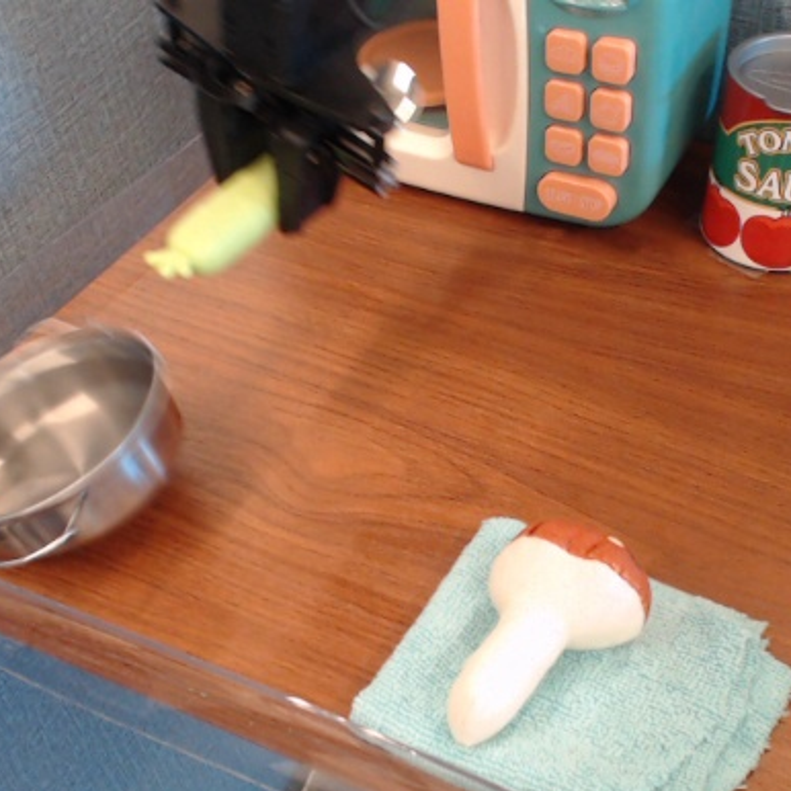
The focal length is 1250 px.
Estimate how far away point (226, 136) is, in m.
0.457
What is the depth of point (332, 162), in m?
0.443
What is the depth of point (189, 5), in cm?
44.1
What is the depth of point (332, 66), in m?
0.432
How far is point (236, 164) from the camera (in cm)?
47.3
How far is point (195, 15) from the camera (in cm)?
43.8
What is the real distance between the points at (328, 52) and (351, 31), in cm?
1.2
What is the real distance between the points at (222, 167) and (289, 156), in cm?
4.3
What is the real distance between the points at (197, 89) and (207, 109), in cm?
0.8
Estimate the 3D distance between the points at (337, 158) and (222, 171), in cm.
5.7
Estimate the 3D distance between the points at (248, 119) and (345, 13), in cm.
6.0
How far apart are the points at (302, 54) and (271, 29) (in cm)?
1.6
